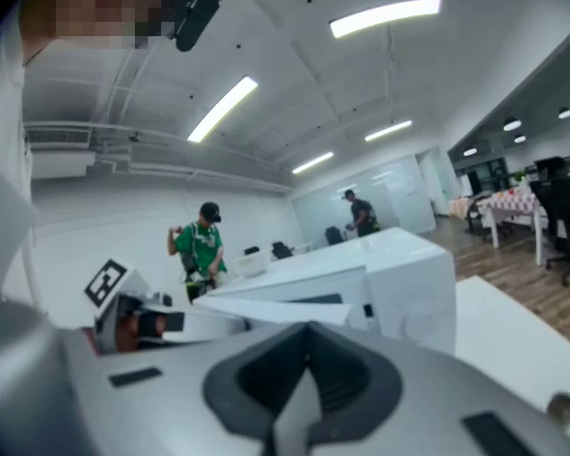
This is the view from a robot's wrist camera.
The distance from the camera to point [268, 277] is 33 cm.
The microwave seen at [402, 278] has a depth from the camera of 15 cm.
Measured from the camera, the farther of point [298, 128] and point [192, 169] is point [298, 128].
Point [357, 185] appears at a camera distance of 492 cm.
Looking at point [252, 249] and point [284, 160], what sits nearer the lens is point [252, 249].
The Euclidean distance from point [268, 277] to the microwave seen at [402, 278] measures 25 cm.
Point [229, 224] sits 395 cm from the camera.
